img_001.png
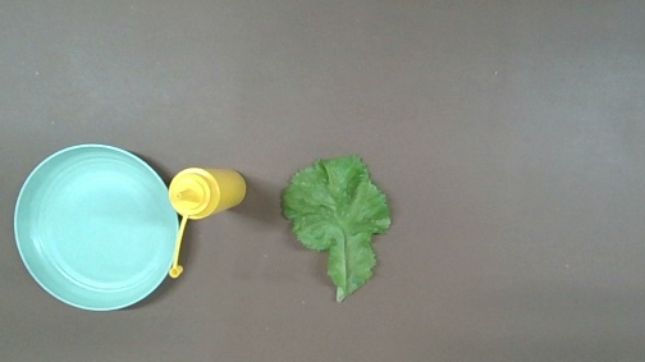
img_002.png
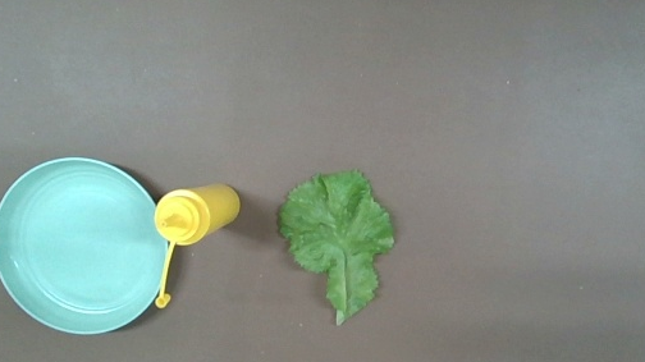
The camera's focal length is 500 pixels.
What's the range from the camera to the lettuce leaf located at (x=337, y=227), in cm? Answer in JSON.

{"result_cm": 54.6}

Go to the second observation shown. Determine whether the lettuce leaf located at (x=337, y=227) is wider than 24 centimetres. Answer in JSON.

{"result": false}

